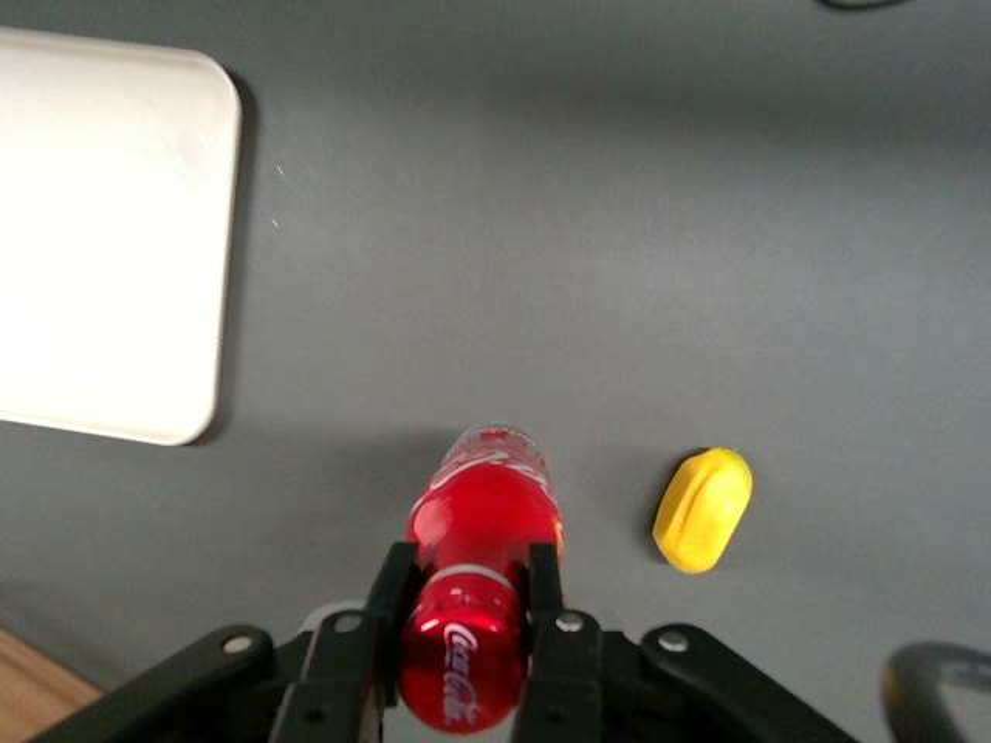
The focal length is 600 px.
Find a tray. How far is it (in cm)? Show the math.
Position in the image: (110, 234)
Edges: (90, 434), (123, 44)
Size in the image = √((123 − 90)² + (434 − 44)²) = 391 px
Physical size ≈ 27.2 cm
Distance = focal length × physical size / size in the image = 600 × 27.2 / 391 = 41.7 cm
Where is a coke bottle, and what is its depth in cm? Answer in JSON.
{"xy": [473, 596], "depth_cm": 12.0}
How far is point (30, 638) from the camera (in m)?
0.448
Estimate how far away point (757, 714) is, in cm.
8.3
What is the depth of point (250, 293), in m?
0.412
